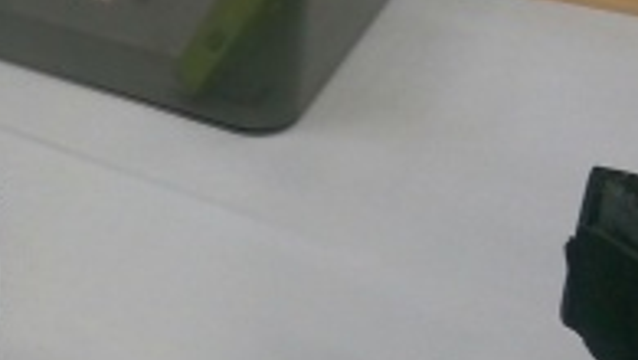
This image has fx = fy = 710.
**Question:** Depth of the spot at pixel column 505, row 24 from the viewer, in centimetres? Round it. Write numbers in words.
**Answer:** thirty-seven centimetres

**Question:** how far apart the spot at pixel column 453, row 57 and the spot at pixel column 394, row 126
Measure in centimetres. Round it. Write numbers in words.
**Answer:** seven centimetres

**Question:** what is distance between the spot at pixel column 525, row 289 and the spot at pixel column 633, row 34
Measure in centimetres. Round it. Write numbers in words.
**Answer:** twenty centimetres

**Question:** distance camera the spot at pixel column 525, row 289
Measure in centimetres. Round it. Write numbers in words.
**Answer:** twenty-three centimetres

